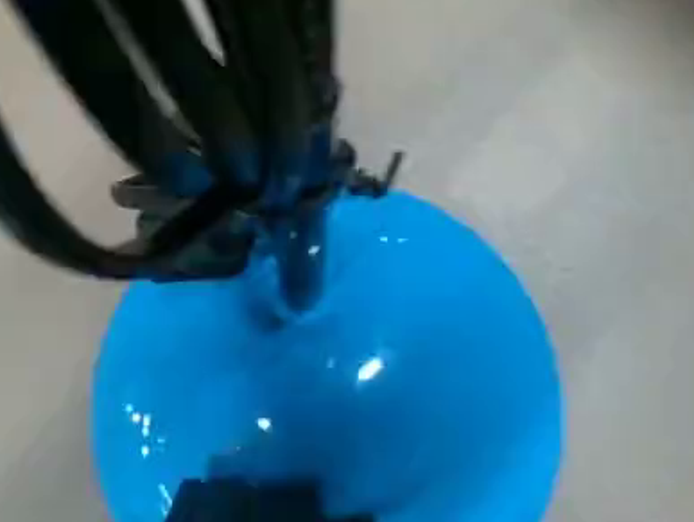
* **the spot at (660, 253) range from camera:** 22.2 cm.
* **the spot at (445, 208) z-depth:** 22.4 cm.
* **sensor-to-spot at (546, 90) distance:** 23.2 cm.
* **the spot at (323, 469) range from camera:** 20.2 cm.
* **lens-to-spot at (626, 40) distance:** 23.6 cm.
